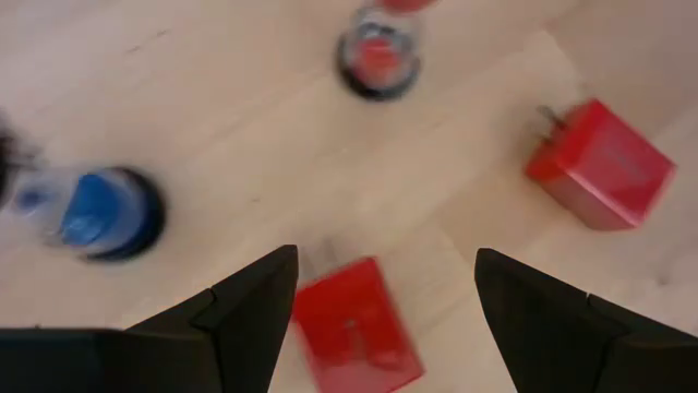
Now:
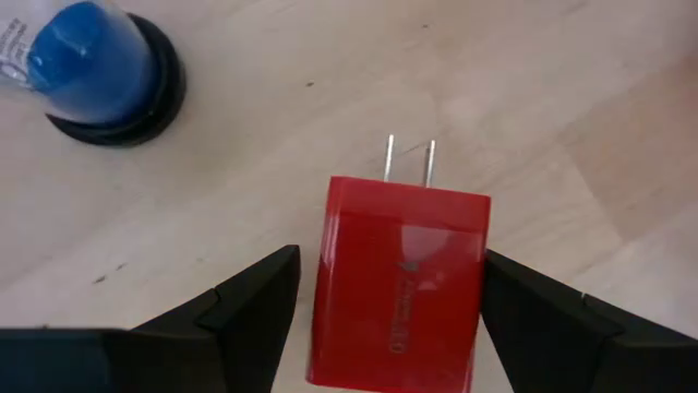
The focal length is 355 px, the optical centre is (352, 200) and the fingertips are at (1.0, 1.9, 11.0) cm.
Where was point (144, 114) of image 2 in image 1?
[143, 236]
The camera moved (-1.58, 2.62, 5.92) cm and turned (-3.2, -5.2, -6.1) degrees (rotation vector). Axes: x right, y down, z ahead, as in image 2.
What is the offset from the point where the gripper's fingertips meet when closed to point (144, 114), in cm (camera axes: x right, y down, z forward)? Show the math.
Match in image 1: (143, 236)
Lens distortion: small
Corrected for the turn = (143, 236) rotated by (3.2, 5.2, 6.1) degrees = (183, 195)
Disparity in y = 195 - 114 = 81 px
Pixels from centre = 195 - 200 = -5 px
Depth = (focal length · move down - pixels from centre · move ahead) / disparity = (355 · 2.62 - (-5) · 5.92) / 81 = (930.1 - (-29.6)) / 81 = 959.7 / 81 = 11.8 cm
Right of the camera = (x - centre x) · depth / focal length = (144 - 352) · 11.8 / 355 = -6.9 cm
Down from the camera = (y - centre y) · depth / focal length = (114 - 200) · 11.8 / 355 = -2.9 cm
Offset = (right, down, depth) - fingertips = (-6.9, -2.9, 11.8) - (1.0, 1.9, 11.0) = (-7.9, -4.8, 0.8) cm
Would closing now pinch that exact spot? no
